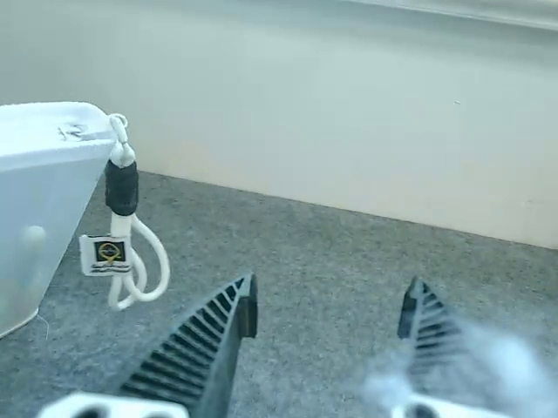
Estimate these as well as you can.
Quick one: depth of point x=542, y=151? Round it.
47 cm.
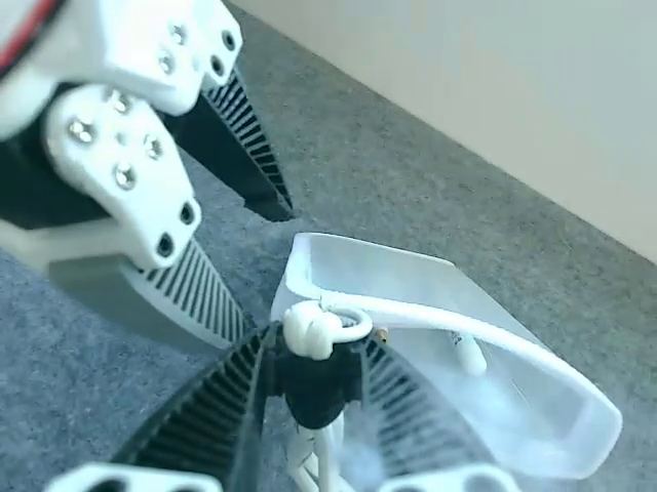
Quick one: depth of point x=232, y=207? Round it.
37 cm.
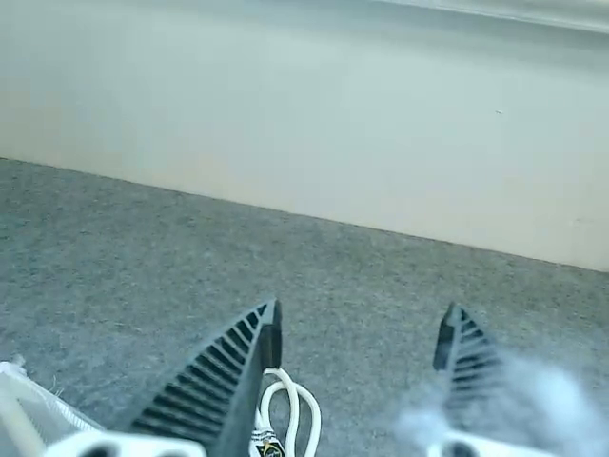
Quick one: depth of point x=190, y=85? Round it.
49 cm.
